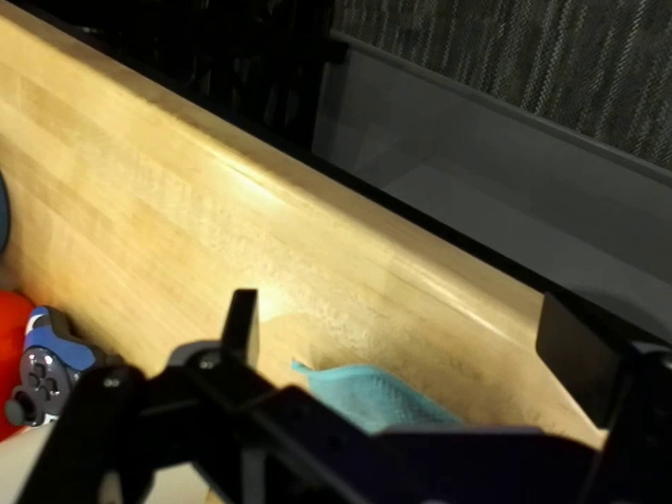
Input: From the camera's viewpoint, is point (565, 187) closer in than point (194, 233)?
Output: No
Input: Determine whether point (154, 201) or point (609, 204) is closer to the camera.
Output: Point (154, 201)
Input: Find the distance between point (536, 421) and the camera.
Output: 19.1 cm
Input: Is distance camera to point (582, 96) smaller than 70 cm?
Output: No
Input: Quick one: depth of point (597, 124)?
Output: 108.6 cm
